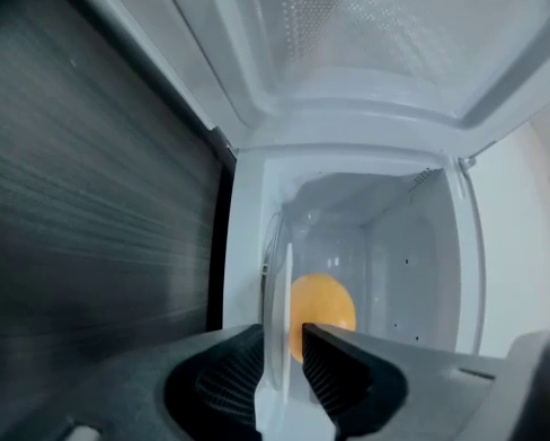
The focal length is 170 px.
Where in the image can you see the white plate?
(275,298)

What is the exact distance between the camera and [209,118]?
0.382 ft

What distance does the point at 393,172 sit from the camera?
15.1 centimetres

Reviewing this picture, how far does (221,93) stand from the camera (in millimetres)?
97

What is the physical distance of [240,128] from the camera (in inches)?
5.16

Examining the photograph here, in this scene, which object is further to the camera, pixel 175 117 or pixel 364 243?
pixel 364 243

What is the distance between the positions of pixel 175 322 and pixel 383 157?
8.71 inches

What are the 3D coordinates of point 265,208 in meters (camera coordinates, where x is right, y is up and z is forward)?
(-0.008, 0.011, 0.151)

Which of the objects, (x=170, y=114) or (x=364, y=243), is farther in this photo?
(x=364, y=243)

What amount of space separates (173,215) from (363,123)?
0.15 meters

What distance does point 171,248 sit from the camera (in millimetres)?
103

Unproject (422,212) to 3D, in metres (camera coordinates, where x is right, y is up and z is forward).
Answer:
(0.170, 0.014, 0.160)

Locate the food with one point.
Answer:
[327,300]

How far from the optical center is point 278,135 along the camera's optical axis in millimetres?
141

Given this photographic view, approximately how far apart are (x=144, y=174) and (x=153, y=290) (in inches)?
2.67

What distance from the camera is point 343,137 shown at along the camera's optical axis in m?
0.13

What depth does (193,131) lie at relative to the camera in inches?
4.76

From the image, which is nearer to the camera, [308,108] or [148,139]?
[148,139]

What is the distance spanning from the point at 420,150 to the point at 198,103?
18.6 centimetres
